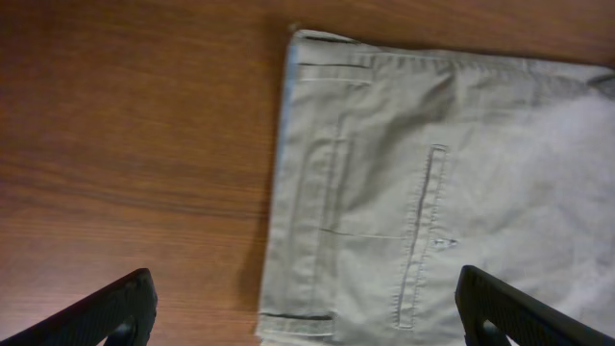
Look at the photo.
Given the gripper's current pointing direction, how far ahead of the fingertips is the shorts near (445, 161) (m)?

About 0.153 m.

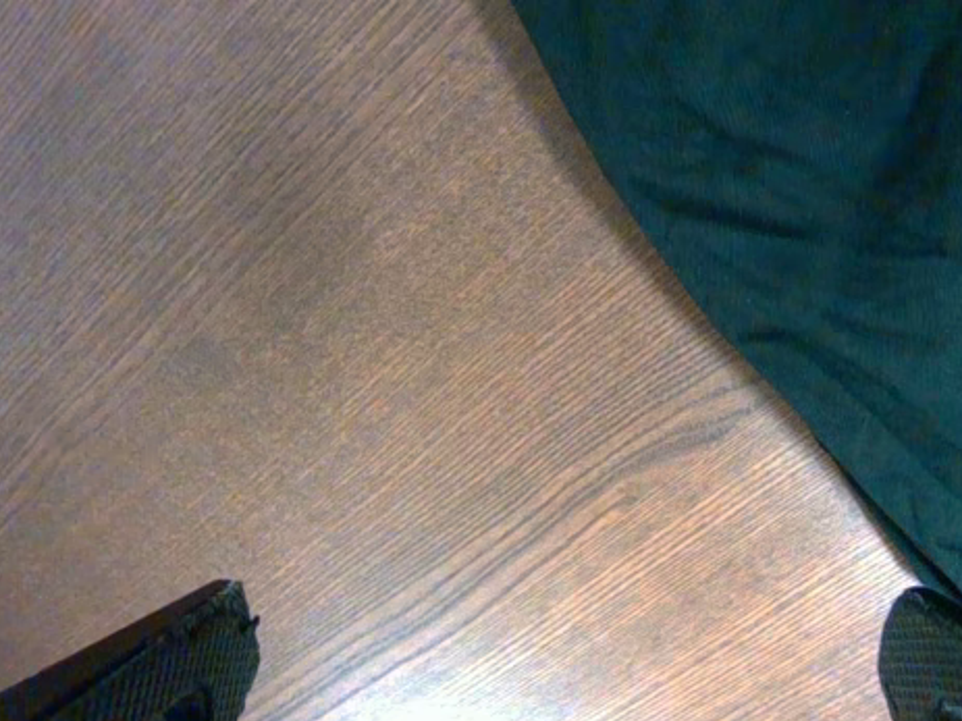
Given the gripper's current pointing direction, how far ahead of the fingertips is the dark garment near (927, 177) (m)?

About 0.171 m.

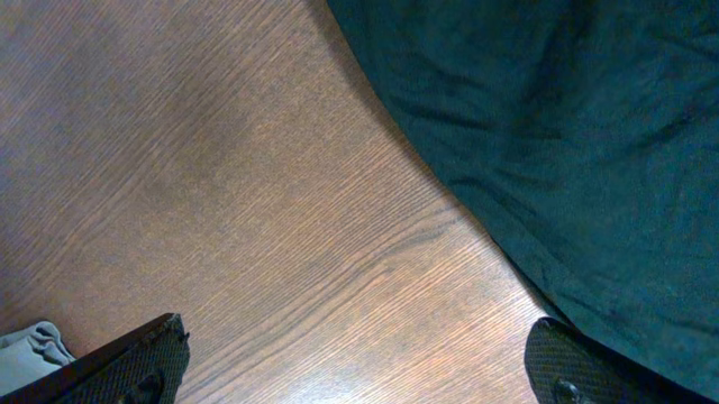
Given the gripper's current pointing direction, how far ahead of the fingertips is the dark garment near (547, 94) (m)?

About 0.172 m.

